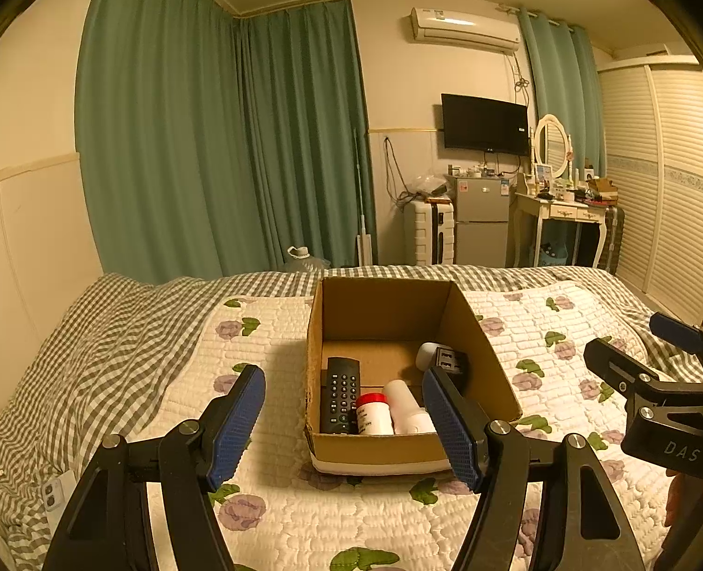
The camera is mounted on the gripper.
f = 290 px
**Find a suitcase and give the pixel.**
column 428, row 232

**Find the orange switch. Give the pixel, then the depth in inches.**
Orange switch not found.

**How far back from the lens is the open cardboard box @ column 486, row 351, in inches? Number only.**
10.7

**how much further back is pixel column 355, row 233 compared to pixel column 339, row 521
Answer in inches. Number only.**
81.9

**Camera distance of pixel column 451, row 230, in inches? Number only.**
68.7

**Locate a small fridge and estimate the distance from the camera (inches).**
column 482, row 220, 68.0 in

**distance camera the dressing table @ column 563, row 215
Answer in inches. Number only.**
61.0

